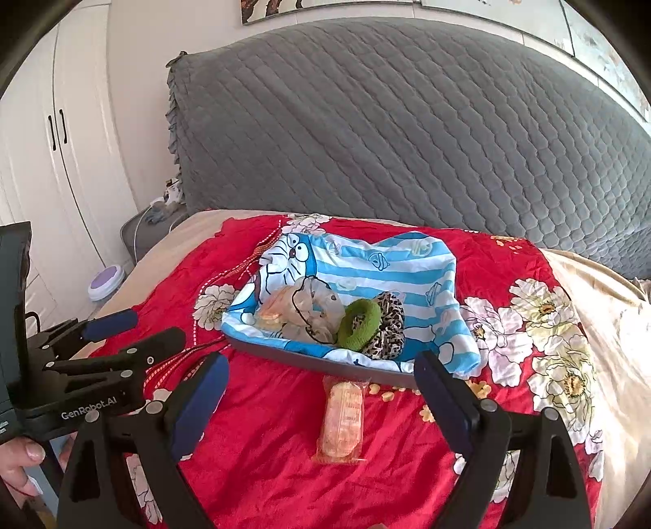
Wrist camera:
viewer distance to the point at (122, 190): 1061 mm.
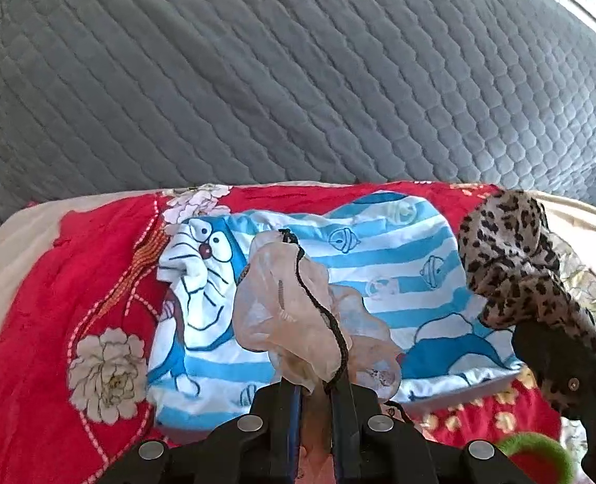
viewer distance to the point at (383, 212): 370 mm.
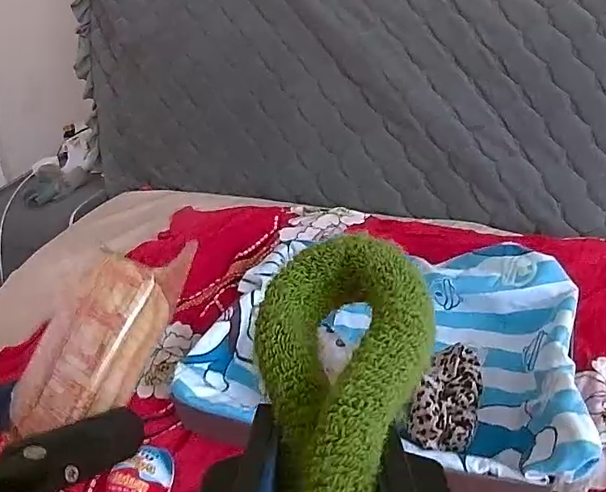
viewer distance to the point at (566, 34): 538 mm.
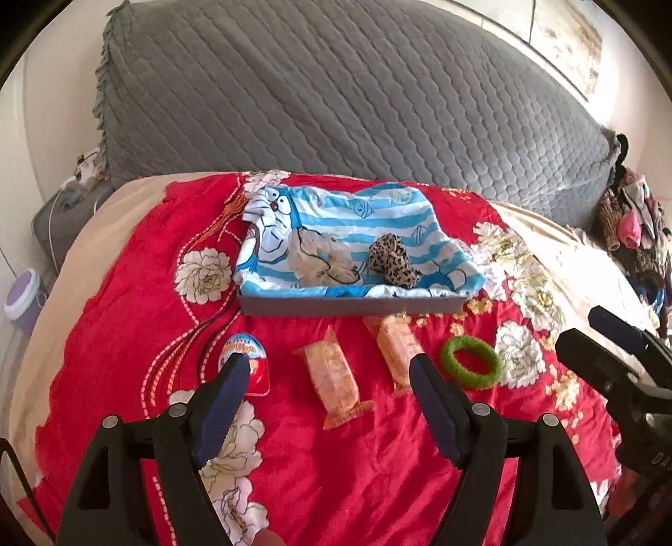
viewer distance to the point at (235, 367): 100 mm.
